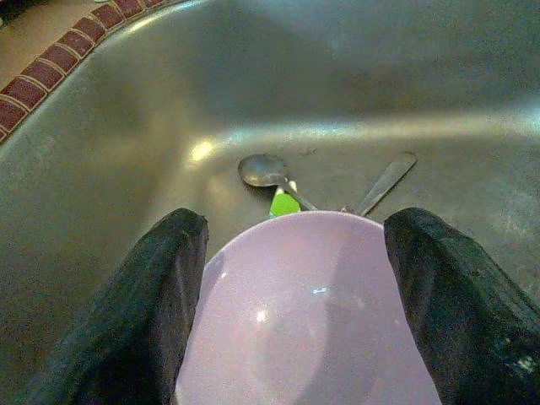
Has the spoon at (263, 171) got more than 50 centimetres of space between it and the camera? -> No.
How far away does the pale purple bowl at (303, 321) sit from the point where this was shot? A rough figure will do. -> Around 16 centimetres.
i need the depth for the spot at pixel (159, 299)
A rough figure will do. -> Around 6 centimetres.
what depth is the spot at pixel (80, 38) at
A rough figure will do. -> Around 24 centimetres.
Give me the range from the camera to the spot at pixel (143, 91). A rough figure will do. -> Around 27 centimetres.
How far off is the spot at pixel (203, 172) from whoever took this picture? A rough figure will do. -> Around 33 centimetres.
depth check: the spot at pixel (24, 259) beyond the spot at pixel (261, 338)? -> Yes.
